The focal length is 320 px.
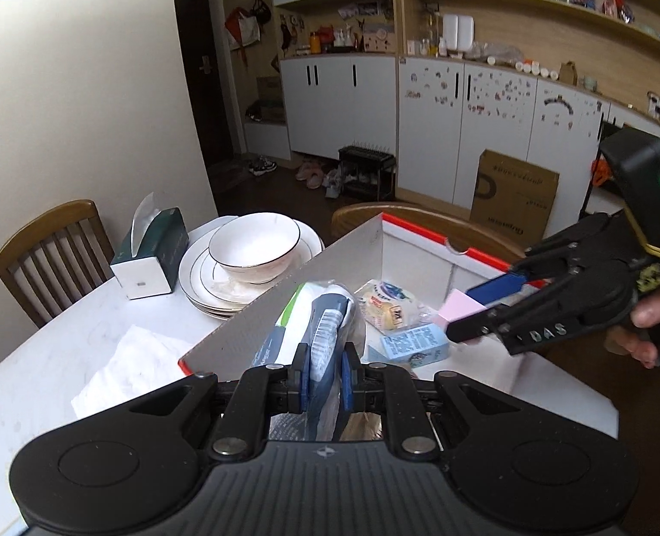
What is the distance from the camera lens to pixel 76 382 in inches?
12.74

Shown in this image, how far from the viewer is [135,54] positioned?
78.9 cm

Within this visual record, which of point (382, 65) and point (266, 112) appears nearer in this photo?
point (382, 65)

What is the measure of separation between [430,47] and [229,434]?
83.62 inches

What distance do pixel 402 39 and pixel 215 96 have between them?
1864 mm

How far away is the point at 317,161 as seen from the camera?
99.41 inches

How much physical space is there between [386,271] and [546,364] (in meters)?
0.25

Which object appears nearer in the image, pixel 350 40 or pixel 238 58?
pixel 350 40

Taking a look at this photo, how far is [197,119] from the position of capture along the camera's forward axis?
2555mm

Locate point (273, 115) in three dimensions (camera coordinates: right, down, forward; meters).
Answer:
(-0.478, -1.305, 2.511)

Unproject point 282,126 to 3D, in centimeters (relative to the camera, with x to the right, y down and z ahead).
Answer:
(-39.4, -118.4, 250.1)

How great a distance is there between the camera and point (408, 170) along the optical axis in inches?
77.63

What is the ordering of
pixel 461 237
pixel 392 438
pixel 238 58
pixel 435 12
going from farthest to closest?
pixel 238 58, pixel 435 12, pixel 461 237, pixel 392 438

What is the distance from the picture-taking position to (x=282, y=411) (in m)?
0.09

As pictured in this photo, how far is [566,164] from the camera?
1283mm

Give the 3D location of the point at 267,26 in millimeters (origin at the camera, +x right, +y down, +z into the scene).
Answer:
(-522, -2059, 2147)

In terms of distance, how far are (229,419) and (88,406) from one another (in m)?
0.39

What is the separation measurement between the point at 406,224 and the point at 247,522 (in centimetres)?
35.2

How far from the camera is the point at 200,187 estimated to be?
4.141 ft

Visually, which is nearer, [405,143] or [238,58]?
[405,143]

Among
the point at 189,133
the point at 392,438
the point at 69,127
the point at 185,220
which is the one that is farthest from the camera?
the point at 185,220

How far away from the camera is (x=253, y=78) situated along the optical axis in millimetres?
2447

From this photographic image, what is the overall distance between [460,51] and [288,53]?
132.1 centimetres
